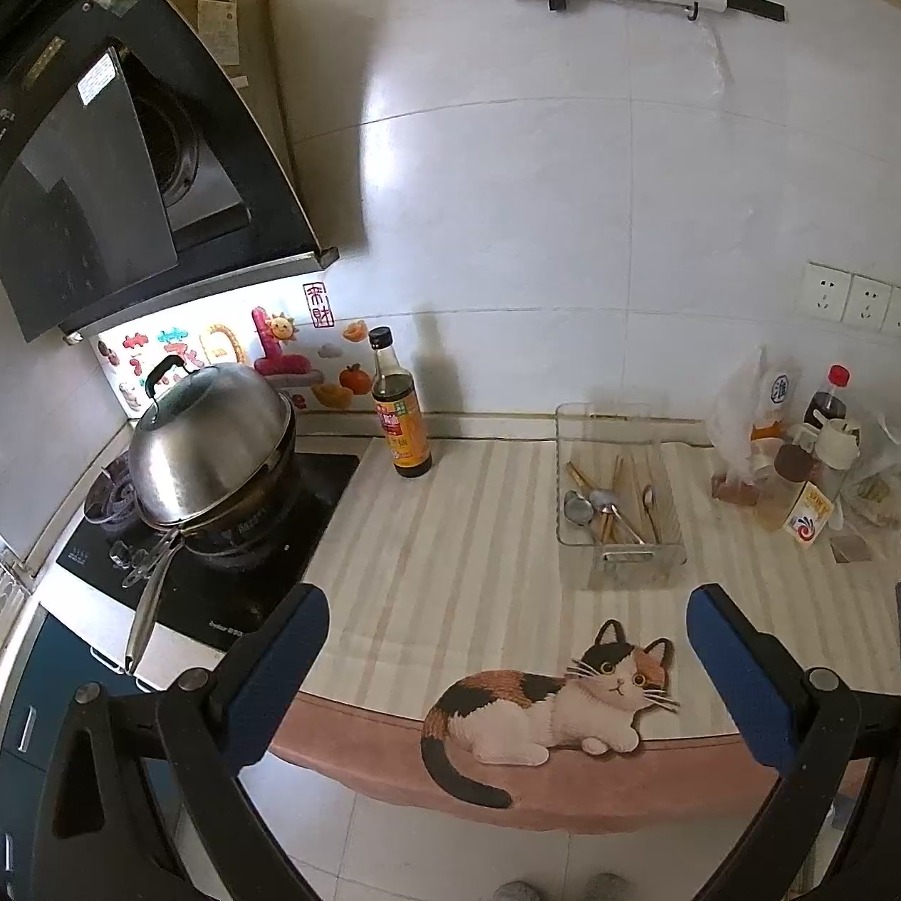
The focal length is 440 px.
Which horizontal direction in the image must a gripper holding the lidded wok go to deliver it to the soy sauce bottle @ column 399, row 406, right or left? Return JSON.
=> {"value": "right"}
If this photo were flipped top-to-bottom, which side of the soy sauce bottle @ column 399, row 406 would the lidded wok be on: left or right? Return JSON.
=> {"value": "left"}
